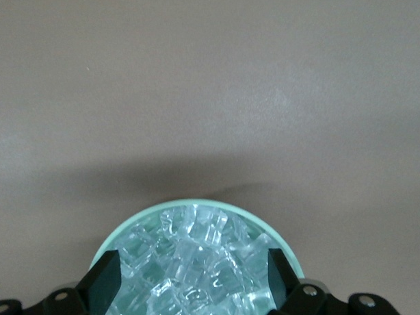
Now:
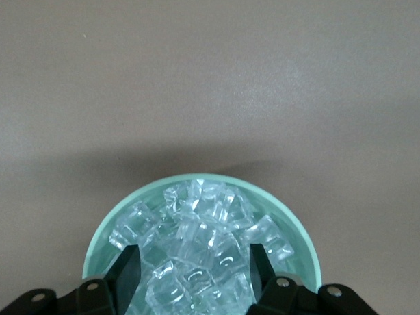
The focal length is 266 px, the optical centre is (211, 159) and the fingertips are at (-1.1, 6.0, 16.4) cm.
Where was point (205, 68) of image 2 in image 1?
[199, 97]
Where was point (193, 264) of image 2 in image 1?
[189, 283]
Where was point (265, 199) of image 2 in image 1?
[255, 223]
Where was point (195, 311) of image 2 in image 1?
out of view
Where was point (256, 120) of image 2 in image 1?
[247, 145]
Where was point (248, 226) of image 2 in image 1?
[242, 247]
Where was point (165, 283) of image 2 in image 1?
[164, 301]
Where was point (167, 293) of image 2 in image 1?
[166, 310]
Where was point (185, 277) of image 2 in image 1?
[183, 295]
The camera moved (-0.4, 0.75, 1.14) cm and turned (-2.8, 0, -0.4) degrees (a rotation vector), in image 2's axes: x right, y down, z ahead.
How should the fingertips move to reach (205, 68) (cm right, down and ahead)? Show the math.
Same point in image 1: (199, 97)
Lens distortion: small
Corrected for the turn = (199, 97) rotated by (2.8, 0, 0.4) degrees = (199, 83)
Shift in y = 83 - 68 = 15 px
Pixels from centre = 83 - 159 = -76 px
Depth = (focal length * move down - pixels from centre * move ahead) / shift = (266 * 0.75 - (-76) * 1.14) / 15 = (199.5 - (-86.64)) / 15 = 286.14 / 15 = 19.1 cm
Right of the camera = (x - centre x) * depth / focal length = (205 - 211) * 19.1 / 266 = -0.4 cm
Down from the camera = (y - centre y) * depth / focal length = (68 - 159) * 19.1 / 266 = -6.5 cm
Offset = (right, down, depth) - fingertips = (-0.4, -6.5, 19.1) - (-1.1, 6.0, 16.4) = (0.7, -12.5, 2.7) cm
Between the fingers? no
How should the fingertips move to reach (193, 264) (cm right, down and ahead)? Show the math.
Same point in image 1: (189, 283)
Lens distortion: small
Corrected for the turn = (189, 283) rotated by (2.8, 0, 0.4) degrees = (189, 267)
Shift in x = 189 - 193 = -4 px, too small to triangulate
Depth: about 17.2 cm
Right of the camera = (x - centre x) * depth / focal length = (193 - 211) * 17.2 / 266 = -1.2 cm
Down from the camera = (y - centre y) * depth / focal length = (264 - 159) * 17.2 / 266 = 6.8 cm
Offset = (right, down, depth) - fingertips = (-1.2, 6.8, 17.2) - (-1.1, 6.0, 16.4) = (-0.1, 0.8, 0.8) cm
Between the fingers? maybe
